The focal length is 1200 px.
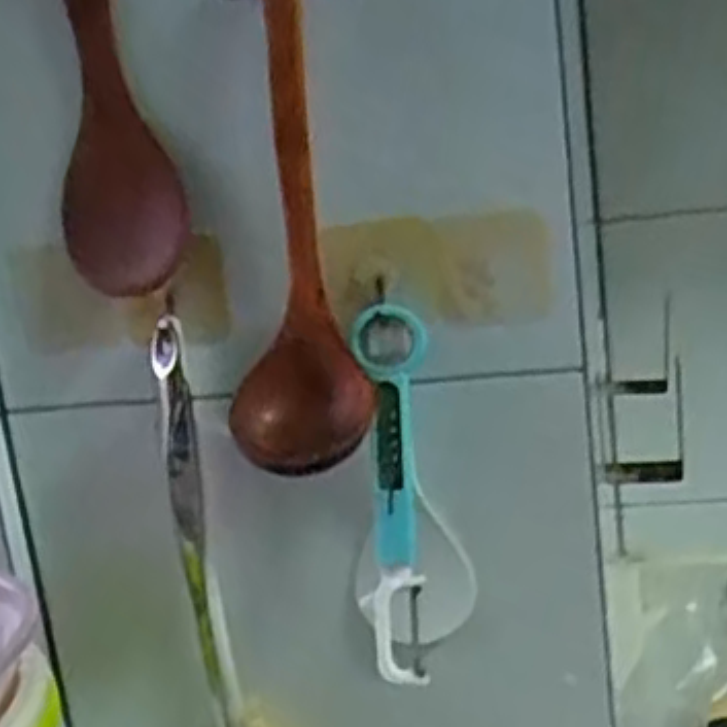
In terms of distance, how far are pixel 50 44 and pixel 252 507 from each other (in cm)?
28.3

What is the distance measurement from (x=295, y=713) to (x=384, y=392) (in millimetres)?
232

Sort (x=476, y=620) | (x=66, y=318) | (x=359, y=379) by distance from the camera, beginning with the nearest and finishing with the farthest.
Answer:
(x=359, y=379), (x=66, y=318), (x=476, y=620)

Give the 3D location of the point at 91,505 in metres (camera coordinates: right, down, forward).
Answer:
(-0.161, 0.085, 0.717)

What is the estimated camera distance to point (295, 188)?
0.636m

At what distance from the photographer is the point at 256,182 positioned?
649mm

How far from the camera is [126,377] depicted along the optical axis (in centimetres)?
69.0

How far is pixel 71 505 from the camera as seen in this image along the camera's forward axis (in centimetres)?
71.8

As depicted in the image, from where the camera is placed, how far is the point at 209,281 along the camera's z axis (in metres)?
0.662

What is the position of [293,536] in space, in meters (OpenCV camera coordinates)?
(-0.041, 0.103, 0.710)

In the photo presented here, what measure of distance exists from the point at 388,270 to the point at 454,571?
17.1cm

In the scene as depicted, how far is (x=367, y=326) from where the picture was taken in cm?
63.8

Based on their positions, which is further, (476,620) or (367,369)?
(476,620)

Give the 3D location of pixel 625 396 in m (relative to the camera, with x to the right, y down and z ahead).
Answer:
(0.217, 0.027, 0.987)

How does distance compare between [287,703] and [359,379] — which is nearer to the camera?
[359,379]

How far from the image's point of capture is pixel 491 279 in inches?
25.09

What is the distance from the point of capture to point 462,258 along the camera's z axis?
0.638m

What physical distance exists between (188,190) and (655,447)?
511 millimetres

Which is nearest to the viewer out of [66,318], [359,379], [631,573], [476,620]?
[359,379]

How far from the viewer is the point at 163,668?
73.7 cm

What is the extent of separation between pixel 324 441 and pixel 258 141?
0.537 ft

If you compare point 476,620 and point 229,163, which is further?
point 476,620

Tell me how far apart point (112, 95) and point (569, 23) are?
662 millimetres
